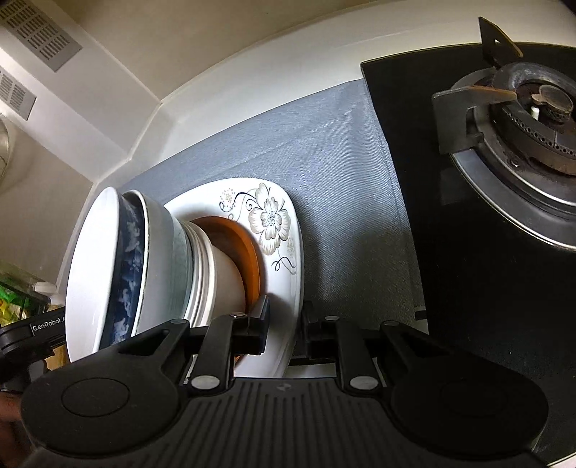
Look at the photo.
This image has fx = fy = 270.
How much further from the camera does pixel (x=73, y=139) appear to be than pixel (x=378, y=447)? 297mm.
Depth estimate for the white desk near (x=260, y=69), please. 372mm.
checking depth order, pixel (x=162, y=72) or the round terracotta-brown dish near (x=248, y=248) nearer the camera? The round terracotta-brown dish near (x=248, y=248).
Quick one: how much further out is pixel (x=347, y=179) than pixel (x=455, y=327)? 77mm.
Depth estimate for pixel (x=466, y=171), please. 160mm.
